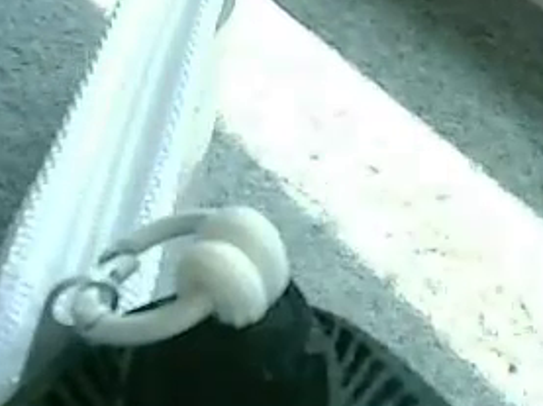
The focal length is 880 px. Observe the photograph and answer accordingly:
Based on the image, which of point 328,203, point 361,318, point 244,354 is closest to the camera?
point 244,354

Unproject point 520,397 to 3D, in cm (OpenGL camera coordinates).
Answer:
(8.0, -6.2, -28.7)

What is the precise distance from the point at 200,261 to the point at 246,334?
0.01 metres

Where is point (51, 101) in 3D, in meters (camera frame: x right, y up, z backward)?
(-0.078, 0.036, -0.313)

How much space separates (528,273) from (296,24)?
0.495 feet

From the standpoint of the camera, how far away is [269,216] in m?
0.31

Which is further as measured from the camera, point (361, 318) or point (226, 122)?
point (226, 122)

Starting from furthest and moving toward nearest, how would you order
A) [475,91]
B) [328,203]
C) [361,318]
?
[475,91] > [328,203] > [361,318]

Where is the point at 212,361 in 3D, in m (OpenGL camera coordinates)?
(-0.008, -0.020, -0.115)

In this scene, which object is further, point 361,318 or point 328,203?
point 328,203

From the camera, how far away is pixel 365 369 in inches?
4.39

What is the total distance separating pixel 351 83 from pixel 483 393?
0.15 metres

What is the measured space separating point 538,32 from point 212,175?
22.8 cm

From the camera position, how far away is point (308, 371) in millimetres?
117

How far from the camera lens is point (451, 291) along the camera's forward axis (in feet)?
1.01

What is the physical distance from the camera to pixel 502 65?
422 millimetres

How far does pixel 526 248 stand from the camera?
1.103 ft

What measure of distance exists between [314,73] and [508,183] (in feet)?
0.30

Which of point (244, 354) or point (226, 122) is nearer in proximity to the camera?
point (244, 354)

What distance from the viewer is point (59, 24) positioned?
1.125ft

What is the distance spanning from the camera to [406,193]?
33.6 centimetres

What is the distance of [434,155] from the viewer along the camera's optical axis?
0.36 metres

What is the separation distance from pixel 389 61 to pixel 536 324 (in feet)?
0.46
